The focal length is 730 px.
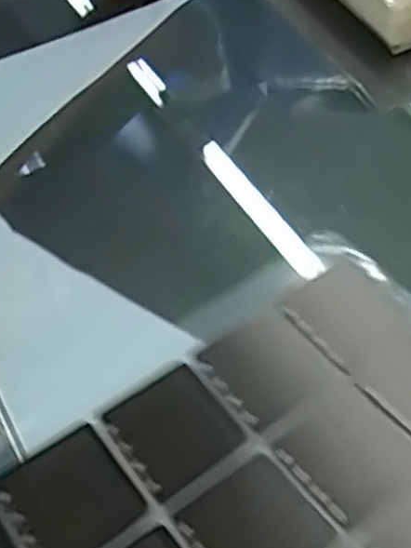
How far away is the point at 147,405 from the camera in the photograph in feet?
1.108

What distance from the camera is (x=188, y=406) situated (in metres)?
0.336

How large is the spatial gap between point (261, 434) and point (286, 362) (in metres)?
0.040

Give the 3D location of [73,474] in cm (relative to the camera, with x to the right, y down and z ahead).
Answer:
(-5.7, 8.7, 31.9)

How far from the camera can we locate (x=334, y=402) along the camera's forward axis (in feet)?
1.094

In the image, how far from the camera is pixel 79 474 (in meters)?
0.318

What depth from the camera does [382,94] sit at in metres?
0.520

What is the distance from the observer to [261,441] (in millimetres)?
323

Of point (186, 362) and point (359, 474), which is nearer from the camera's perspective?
point (359, 474)

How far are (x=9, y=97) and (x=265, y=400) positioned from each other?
27.4 centimetres

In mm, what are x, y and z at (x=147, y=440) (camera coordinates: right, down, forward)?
(-26, 74, 326)

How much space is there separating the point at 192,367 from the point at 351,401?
7.6 centimetres

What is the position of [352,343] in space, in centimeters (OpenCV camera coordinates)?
(7.5, 3.5, 36.6)

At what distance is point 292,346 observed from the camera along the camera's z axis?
0.355m

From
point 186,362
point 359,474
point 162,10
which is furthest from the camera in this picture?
point 162,10

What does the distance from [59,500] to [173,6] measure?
38.0 centimetres

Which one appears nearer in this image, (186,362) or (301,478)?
(301,478)

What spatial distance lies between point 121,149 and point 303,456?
1.487 metres

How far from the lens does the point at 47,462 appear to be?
323 millimetres

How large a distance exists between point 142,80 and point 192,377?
52.40 inches

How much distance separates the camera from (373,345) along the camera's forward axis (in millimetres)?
365

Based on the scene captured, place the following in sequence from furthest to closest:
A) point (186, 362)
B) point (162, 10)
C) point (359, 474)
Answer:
point (162, 10) > point (186, 362) > point (359, 474)
